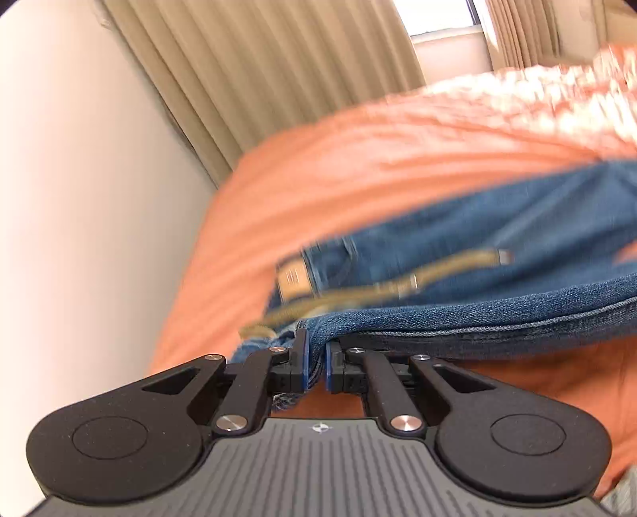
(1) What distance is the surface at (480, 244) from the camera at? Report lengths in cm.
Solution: about 38.2cm
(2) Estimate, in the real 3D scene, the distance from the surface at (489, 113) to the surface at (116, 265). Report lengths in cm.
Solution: about 137.9cm
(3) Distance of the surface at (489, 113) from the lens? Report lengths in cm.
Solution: about 67.1cm
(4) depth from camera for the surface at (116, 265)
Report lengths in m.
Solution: about 0.959m
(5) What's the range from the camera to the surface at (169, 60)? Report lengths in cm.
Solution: about 129.1cm
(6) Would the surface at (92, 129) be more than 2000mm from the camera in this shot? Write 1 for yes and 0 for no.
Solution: 0
